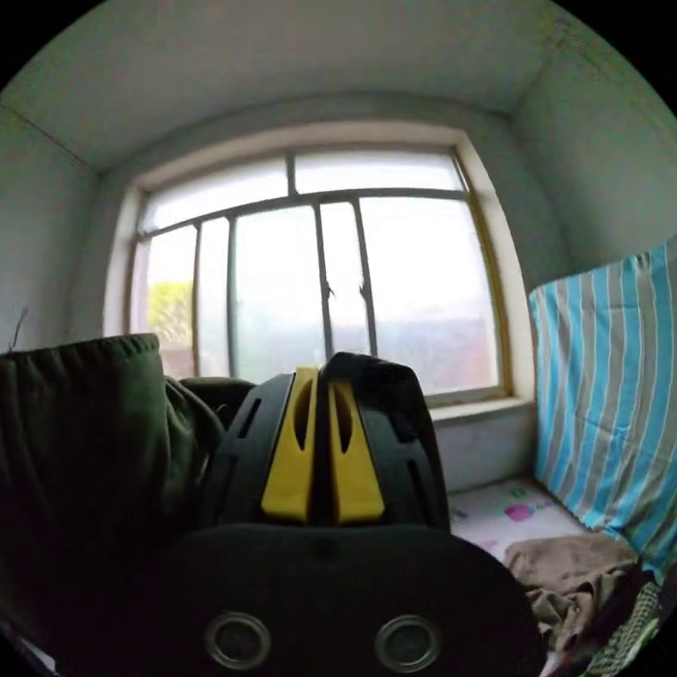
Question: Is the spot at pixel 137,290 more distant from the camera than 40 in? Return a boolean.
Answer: true

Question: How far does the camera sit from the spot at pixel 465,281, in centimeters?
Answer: 119.3 cm

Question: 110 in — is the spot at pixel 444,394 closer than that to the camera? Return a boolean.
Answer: true

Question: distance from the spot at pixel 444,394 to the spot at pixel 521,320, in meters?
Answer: 0.552 m

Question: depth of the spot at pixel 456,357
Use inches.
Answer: 45.7 in

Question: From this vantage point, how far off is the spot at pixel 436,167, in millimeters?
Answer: 1249 mm

